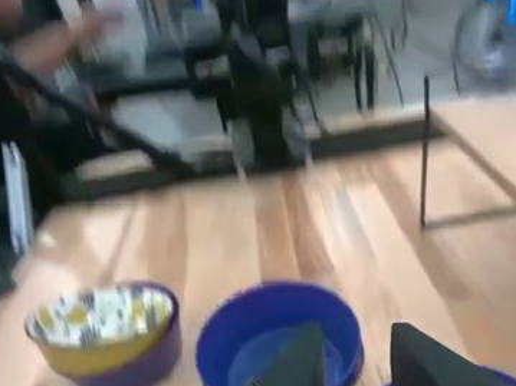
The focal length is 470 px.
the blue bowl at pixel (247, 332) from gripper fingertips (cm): 29
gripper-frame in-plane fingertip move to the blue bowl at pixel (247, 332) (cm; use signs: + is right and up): -6, -14
